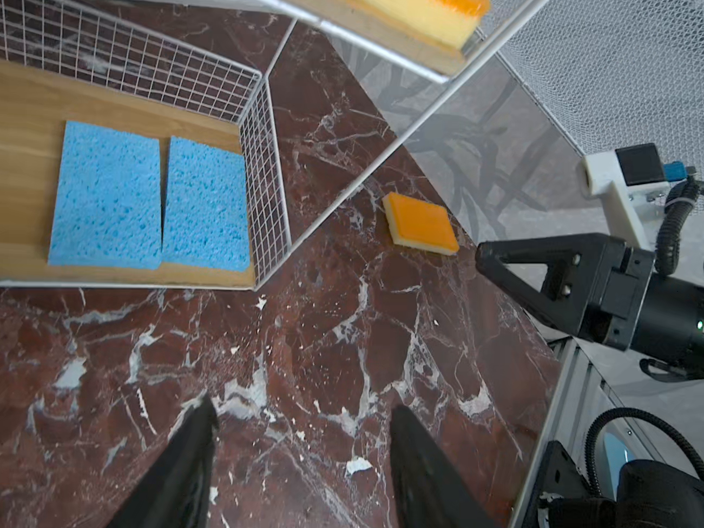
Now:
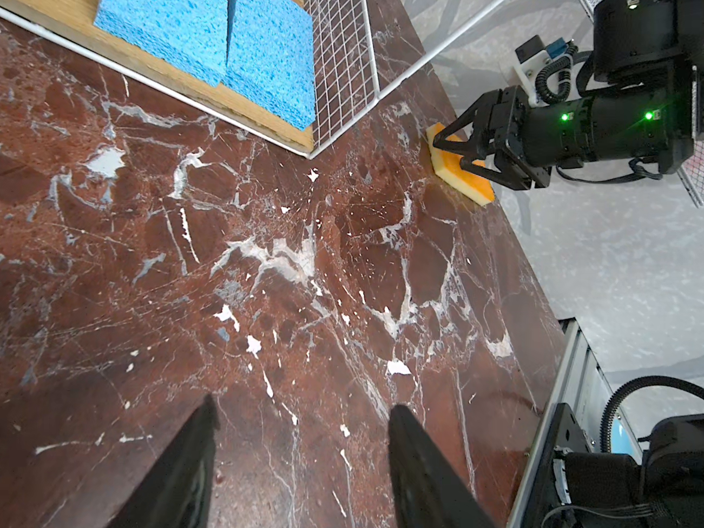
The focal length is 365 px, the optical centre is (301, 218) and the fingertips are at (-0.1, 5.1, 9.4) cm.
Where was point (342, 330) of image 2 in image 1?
[298, 448]
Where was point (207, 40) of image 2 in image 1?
[143, 236]
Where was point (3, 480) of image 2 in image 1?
out of view
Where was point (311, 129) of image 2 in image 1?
[252, 267]
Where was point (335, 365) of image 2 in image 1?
[291, 485]
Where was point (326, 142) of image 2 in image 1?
[271, 270]
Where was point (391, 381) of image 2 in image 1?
[351, 481]
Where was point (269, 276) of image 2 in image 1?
[222, 422]
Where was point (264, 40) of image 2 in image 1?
[196, 208]
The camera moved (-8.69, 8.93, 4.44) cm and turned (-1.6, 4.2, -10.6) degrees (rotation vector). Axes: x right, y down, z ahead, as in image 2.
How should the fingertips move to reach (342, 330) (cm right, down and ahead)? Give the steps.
Match in image 1: (298, 448)
Lens distortion: small
With the camera's turn undone = (298, 448) rotated by (1.6, -4.2, 10.6) degrees = (231, 429)
Disparity in x = 231 - 342 = -111 px
Pixels from centre = 231 - 301 = -70 px
Depth = (focal length * move right - pixels from centre * move ahead) / disparity = (365 * (-8.69) - (-70) * 4.44) / (-111) = (-3171.85 - (-310.8)) / (-111) = -2861.05 / (-111) = 25.8 cm
Right of the camera: about 2.9 cm
Down from the camera: about 7.4 cm
From the fingertips = (right, down, depth) - fingertips = (2.9, 7.4, 25.8) - (-0.1, 5.1, 9.4) = (3.0, 2.3, 16.4) cm
Between the fingers? no
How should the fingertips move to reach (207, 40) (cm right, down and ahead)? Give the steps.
Match in image 1: (143, 236)
Lens distortion: small, but non-square pixels can throw off triangulation
Depth by eye: about 24.0 cm
Right of the camera: about -6.2 cm
Down from the camera: about -11.0 cm
From the fingertips = (right, down, depth) - fingertips = (-6.2, -11.0, 24.0) - (-0.1, 5.1, 9.4) = (-6.1, -16.1, 14.6) cm
Between the fingers? no
